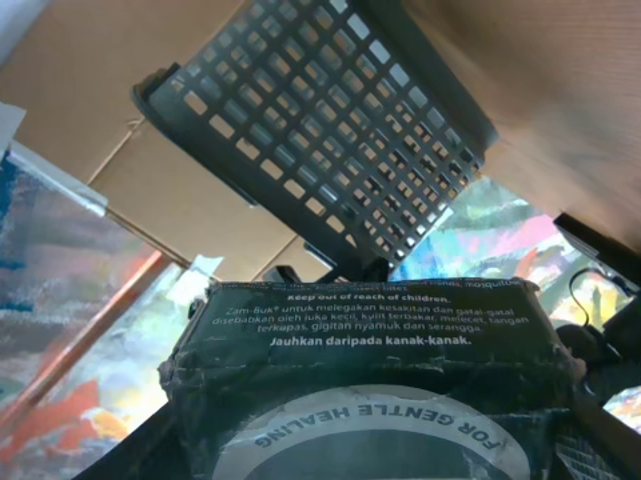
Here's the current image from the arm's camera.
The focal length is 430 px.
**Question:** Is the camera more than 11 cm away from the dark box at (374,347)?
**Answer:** nope

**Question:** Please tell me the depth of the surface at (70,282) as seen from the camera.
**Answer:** approximately 97.0 cm

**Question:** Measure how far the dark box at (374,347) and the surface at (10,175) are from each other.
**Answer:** approximately 100.6 cm

